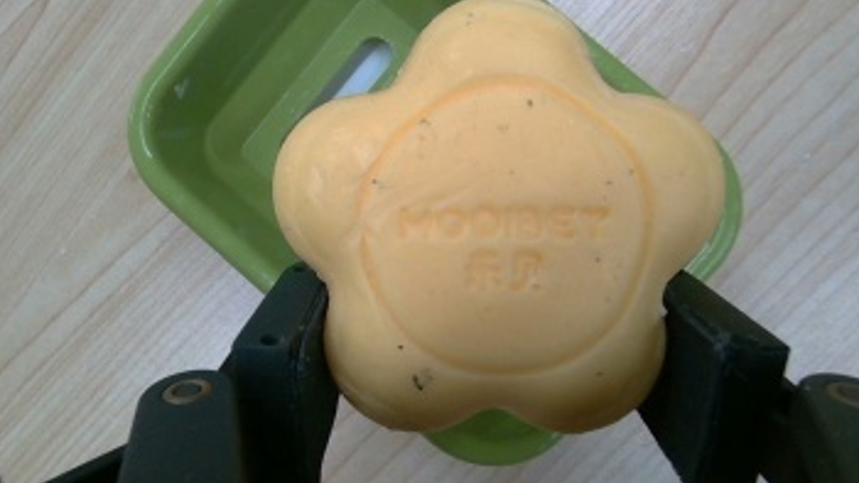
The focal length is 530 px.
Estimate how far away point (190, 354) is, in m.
0.163
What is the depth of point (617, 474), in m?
0.153
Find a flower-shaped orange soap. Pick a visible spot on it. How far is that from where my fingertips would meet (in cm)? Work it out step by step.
Where the fingertips would meet: at (474, 296), depth ≈ 11.2 cm
Flower-shaped orange soap: at (501, 192), depth ≈ 5.9 cm
Ahead = object depth - fingertip depth = 5.9 - 11.2 = -5.3 cm
Right of the fingertips ≈ -0.2 cm
Down from the fingertips ≈ -1.2 cm
Total distance = √(ahead² + right² + down²) = √((-5.3)² + (-0.2)² + (-1.2)²) = 5.4 cm
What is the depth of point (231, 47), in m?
0.127
